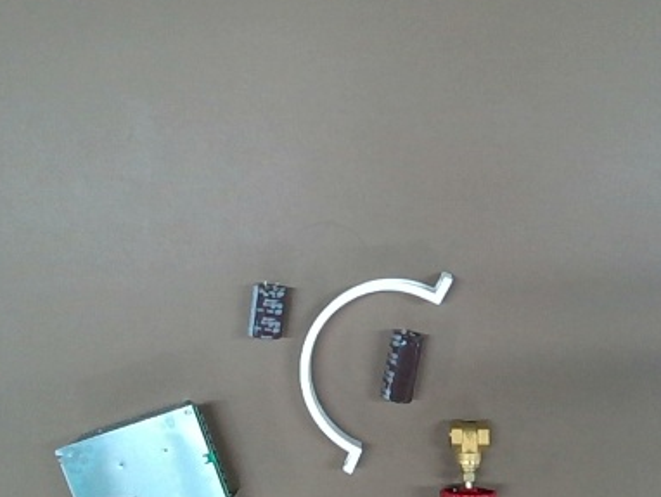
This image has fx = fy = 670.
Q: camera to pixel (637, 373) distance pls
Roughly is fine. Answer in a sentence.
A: Pixel (637, 373) sits 593 mm from the camera.
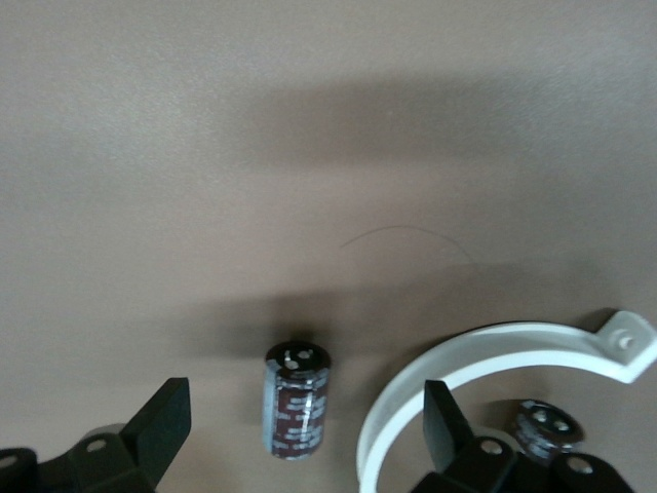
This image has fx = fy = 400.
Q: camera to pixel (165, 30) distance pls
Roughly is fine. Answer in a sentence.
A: Pixel (165, 30) sits 151 mm from the camera.
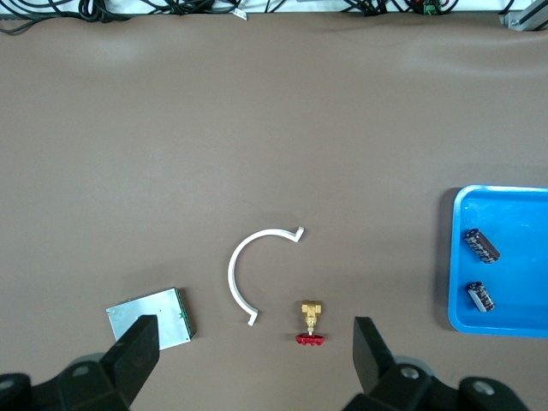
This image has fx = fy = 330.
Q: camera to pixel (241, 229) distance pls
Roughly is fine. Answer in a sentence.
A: Pixel (241, 229) sits 620 mm from the camera.
